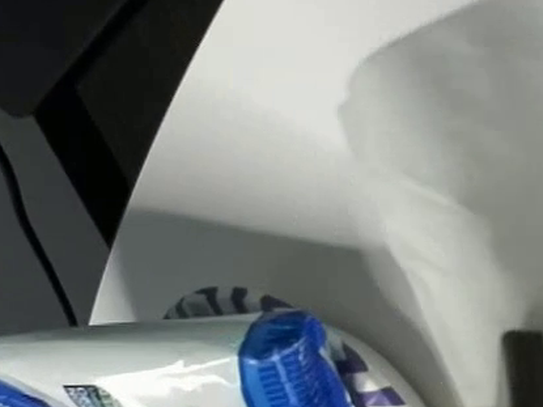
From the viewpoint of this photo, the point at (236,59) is 32.6 centimeters away.
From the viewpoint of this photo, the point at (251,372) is 28.1 centimeters away.
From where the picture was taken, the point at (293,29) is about 30.1 centimeters away.
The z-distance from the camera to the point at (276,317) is 28.1 centimeters.
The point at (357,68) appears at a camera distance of 28.1 centimeters.
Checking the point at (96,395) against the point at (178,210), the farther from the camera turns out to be the point at (178,210).
